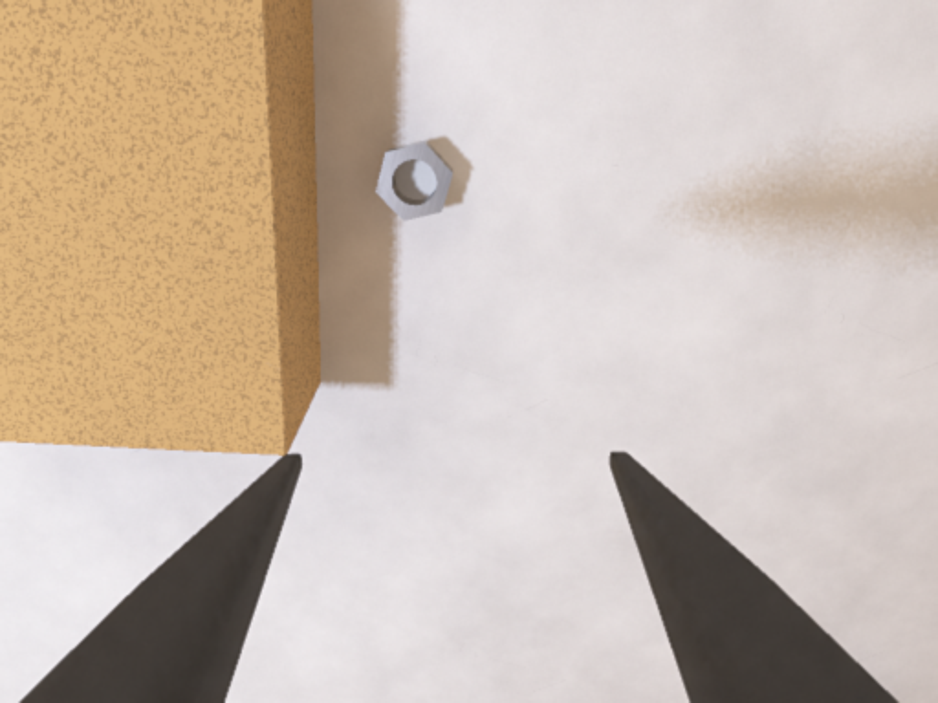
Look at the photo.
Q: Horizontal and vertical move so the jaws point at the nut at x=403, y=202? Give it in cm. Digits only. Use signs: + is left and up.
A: (2.4, 1.4)
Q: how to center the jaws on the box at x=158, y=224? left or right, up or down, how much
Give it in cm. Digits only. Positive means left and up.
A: (11.2, 1.9)
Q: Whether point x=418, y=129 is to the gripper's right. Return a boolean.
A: false
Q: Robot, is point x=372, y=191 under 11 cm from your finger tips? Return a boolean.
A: false
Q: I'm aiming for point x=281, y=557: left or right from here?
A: left
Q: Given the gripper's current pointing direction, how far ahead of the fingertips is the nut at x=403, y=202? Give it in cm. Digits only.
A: 19.0
